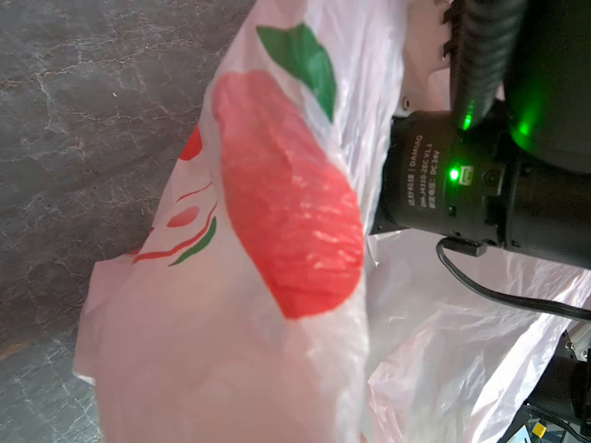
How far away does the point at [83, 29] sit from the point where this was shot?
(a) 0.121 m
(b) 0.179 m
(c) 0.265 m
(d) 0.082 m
c
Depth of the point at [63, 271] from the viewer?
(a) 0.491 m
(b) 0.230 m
b
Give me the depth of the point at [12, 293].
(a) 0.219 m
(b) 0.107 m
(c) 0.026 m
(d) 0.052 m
a
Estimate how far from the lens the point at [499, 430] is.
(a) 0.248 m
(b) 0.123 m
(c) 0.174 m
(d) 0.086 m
c
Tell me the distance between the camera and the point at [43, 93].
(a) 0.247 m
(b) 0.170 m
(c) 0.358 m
a
